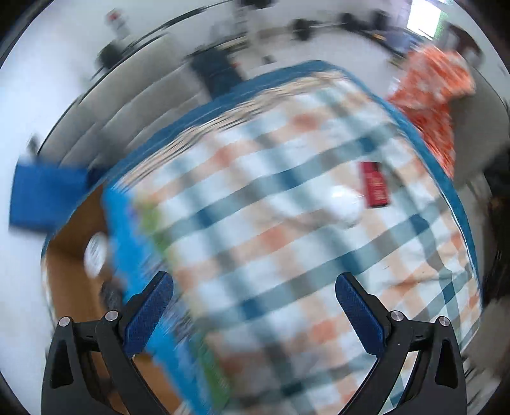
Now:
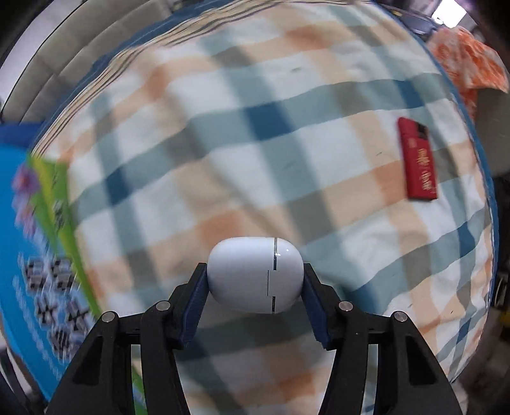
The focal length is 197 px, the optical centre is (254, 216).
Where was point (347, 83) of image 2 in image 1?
[328, 150]
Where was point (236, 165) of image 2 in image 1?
[276, 203]
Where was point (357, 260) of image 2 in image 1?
[343, 243]
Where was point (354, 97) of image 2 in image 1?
[332, 158]
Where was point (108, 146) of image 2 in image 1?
[193, 194]
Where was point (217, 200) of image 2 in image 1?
[268, 221]
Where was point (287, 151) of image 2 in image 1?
[300, 194]
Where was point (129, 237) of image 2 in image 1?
[215, 246]
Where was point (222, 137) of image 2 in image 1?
[268, 189]
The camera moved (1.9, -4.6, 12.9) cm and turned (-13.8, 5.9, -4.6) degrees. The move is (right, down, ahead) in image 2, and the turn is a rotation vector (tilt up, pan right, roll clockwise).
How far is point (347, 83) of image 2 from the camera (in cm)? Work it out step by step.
In image 1: (328, 150)
Lens distortion: too large to triangulate
Estimated depth ≈ 12.0 cm
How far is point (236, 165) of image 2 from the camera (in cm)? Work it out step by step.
In image 1: (276, 203)
Lens distortion: small
Without the rotation = (276, 203) rotated by (13.8, -5.9, 4.6) degrees = (259, 155)
Disparity in x = 259 − 236 = 23 px
Pixels from centre = 259 − 254 = 5 px
Depth = (focal length × move right − pixels from centre × move ahead) ÷ disparity = (197 × 1.9 − 5 × 12.9) ÷ 23 = (374.3 − 64.5) ÷ 23 = 309.8 ÷ 23 = 13.5 cm
